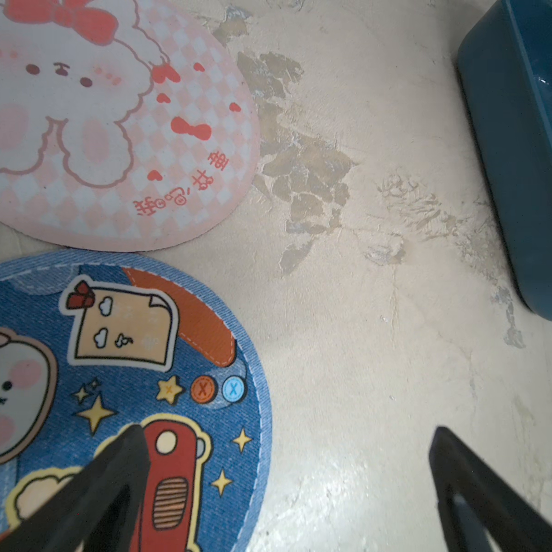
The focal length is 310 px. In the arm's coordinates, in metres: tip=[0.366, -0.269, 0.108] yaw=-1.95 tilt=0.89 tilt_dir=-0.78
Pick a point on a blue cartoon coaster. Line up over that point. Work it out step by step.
Blue cartoon coaster: pixel (70, 346)
Going straight down, the gripper lands at: (229, 416)
Error right in the image ≈ -0.079 m
Error up in the image ≈ 0.032 m
Image right, in the arm's axes = (cos(yaw), sin(yaw)) = (cos(-1.95), sin(-1.95)) = (-0.370, -0.929)
Image up, in the arm's axes = (-sin(yaw), cos(yaw)) = (0.929, -0.370)
Move = error right · image right + error up · image up = -0.079 · (-0.370, -0.929) + 0.032 · (0.929, -0.370) = (0.059, 0.062) m
Target = tip + move = (0.366, -0.269) + (0.059, 0.062) = (0.425, -0.207) m
Distance to move = √(0.059² + 0.062²) = 0.086 m
Lined up to begin with (within 0.02 m)? 0.086 ≥ 0.02, so no
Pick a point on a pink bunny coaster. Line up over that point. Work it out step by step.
Pink bunny coaster: pixel (79, 110)
Going straight down, the gripper lands at: (229, 416)
Error right in the image ≈ -0.096 m
Error up in the image ≈ 0.149 m
Image right, in the arm's axes = (cos(yaw), sin(yaw)) = (cos(-1.95), sin(-1.95)) = (-0.370, -0.929)
Image up, in the arm's axes = (-sin(yaw), cos(yaw)) = (0.929, -0.370)
Move = error right · image right + error up · image up = -0.096 · (-0.370, -0.929) + 0.149 · (0.929, -0.370) = (0.174, 0.034) m
Target = tip + move = (0.366, -0.269) + (0.174, 0.034) = (0.540, -0.235) m
Distance to move = √(0.174² + 0.034²) = 0.177 m
Lined up to begin with (within 0.02 m)? 0.177 ≥ 0.02, so no
